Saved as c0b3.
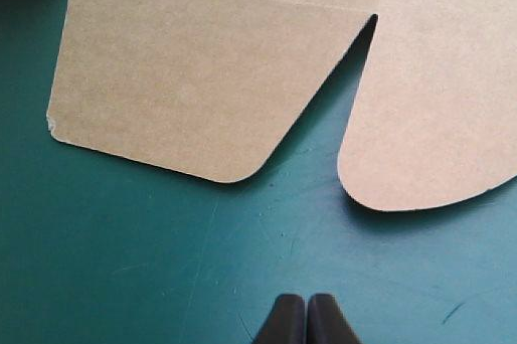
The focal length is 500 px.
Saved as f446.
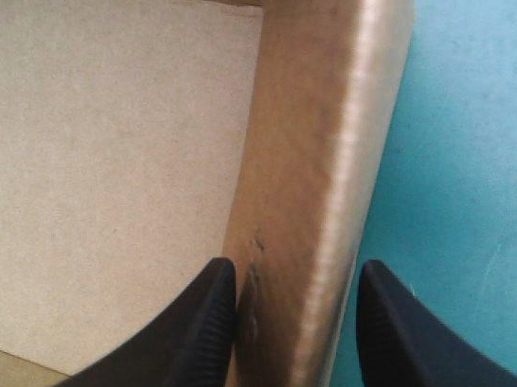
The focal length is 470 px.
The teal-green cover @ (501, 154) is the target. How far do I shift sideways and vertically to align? 0.072 metres to the right and 0.020 metres up
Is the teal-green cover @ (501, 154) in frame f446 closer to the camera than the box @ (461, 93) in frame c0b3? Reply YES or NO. YES
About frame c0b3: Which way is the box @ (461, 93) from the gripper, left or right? right
